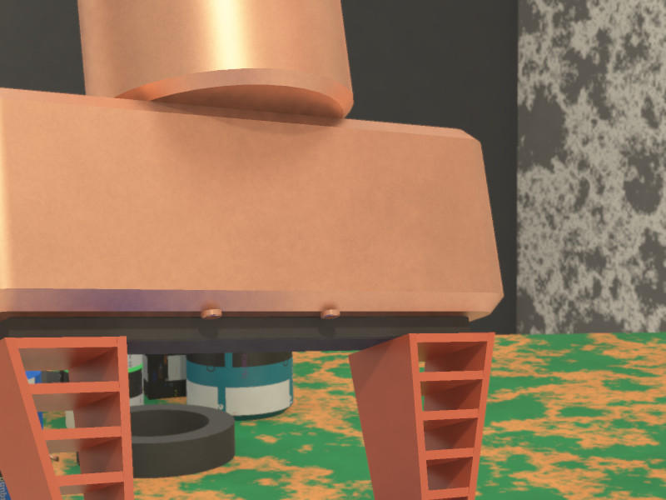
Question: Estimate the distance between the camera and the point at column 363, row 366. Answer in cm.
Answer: 38.9cm

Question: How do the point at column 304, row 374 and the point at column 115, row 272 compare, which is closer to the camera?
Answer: the point at column 115, row 272

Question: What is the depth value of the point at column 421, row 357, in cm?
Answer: 40.1cm

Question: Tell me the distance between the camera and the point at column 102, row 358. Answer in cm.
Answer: 33.2cm

